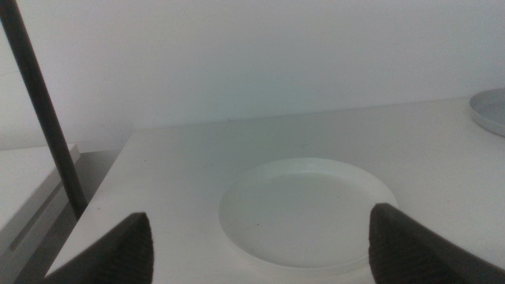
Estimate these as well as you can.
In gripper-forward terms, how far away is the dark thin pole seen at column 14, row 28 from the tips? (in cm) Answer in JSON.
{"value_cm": 27.7}
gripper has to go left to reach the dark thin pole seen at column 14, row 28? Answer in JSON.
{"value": true}
